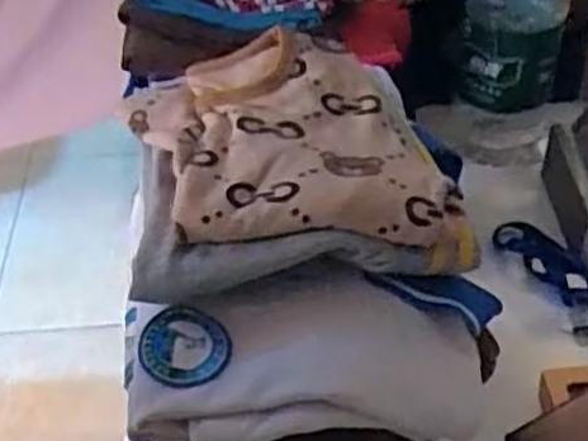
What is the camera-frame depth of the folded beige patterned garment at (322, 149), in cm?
56.3
